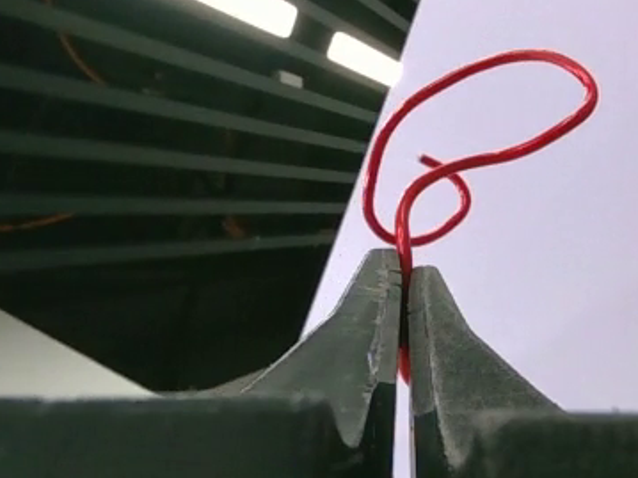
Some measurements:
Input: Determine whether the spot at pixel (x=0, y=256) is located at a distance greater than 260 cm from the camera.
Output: no
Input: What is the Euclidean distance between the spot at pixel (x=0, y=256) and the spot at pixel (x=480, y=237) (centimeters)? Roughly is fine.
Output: 150 cm
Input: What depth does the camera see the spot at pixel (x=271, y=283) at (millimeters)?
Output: 3306 mm
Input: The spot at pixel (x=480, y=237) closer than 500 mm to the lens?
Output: no
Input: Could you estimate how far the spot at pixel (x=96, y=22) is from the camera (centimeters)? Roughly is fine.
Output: 189 cm
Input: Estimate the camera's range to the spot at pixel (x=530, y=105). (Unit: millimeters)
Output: 708 mm
